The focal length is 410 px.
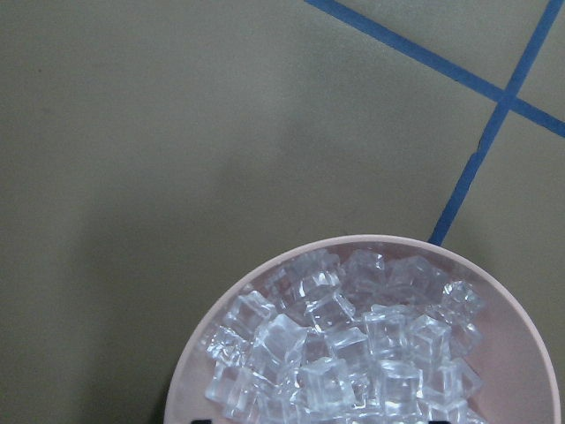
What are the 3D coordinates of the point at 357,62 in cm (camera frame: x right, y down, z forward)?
(5.3, -10.6, 29.2)

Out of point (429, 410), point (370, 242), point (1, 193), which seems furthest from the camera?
point (1, 193)

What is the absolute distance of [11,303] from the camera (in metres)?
0.290

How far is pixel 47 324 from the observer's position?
292 millimetres

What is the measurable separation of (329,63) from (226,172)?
4.23 inches

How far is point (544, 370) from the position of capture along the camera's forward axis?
0.680 ft

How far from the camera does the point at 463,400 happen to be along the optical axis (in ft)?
0.795

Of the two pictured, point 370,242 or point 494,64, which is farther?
point 494,64

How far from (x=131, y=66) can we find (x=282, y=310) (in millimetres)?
197

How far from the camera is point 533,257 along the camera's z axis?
1.000 ft

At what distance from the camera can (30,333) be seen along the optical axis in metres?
0.292

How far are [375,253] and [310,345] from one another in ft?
0.225

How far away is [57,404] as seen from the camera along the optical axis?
296mm

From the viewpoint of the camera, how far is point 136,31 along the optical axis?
0.935ft

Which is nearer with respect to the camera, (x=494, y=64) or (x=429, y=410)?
(x=429, y=410)

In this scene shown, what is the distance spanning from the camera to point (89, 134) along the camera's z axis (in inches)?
11.30

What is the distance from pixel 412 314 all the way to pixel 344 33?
197 millimetres

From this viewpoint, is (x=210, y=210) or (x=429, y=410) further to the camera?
(x=210, y=210)

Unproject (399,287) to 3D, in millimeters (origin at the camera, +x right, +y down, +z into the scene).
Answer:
(68, 45, 239)

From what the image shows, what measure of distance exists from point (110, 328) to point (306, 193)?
171 millimetres

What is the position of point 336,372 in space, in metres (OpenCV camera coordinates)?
(0.031, 0.094, 0.239)

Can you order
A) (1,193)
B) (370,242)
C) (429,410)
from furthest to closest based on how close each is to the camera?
(1,193), (429,410), (370,242)

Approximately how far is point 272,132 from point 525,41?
197mm
